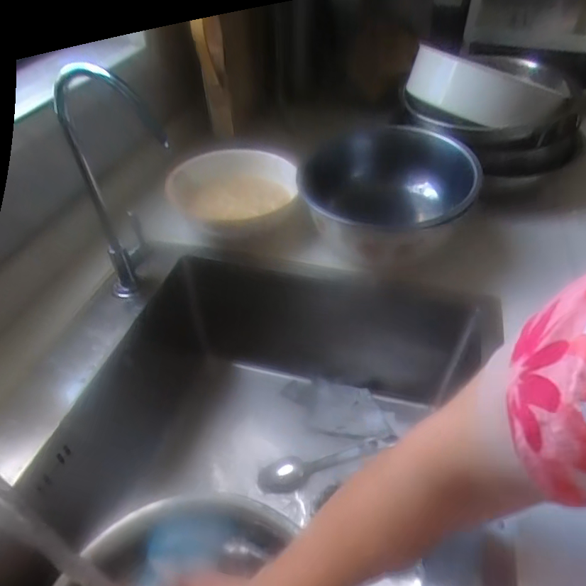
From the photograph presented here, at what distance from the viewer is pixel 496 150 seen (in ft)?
1.82

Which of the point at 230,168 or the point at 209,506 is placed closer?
the point at 209,506

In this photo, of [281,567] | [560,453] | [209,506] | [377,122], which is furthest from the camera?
[377,122]

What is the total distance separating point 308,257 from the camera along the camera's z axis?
21.99 inches

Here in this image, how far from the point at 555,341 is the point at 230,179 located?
467mm

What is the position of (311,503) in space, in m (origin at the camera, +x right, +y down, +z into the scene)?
(0.021, 0.245, 0.540)

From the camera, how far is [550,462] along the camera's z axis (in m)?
0.21

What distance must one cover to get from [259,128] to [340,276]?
647mm

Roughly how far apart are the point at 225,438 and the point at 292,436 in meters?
0.09

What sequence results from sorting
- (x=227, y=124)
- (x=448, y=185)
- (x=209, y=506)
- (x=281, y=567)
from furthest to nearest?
(x=227, y=124)
(x=448, y=185)
(x=209, y=506)
(x=281, y=567)

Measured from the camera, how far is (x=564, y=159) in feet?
1.97

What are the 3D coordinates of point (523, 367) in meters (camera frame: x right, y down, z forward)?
(0.111, 0.036, 0.224)

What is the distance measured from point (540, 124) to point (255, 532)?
552mm

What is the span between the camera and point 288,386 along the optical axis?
0.64m

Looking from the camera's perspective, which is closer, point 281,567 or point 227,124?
point 281,567

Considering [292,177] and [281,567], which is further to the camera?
[292,177]

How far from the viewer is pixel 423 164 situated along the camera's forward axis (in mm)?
563

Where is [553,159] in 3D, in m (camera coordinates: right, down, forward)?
(0.330, -0.170, 0.587)

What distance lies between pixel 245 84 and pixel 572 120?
2.163ft

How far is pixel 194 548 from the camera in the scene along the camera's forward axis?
44.4cm

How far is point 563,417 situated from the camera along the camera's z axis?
8.07 inches

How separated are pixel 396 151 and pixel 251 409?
15.13 inches

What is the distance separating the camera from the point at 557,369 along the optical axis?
210 mm
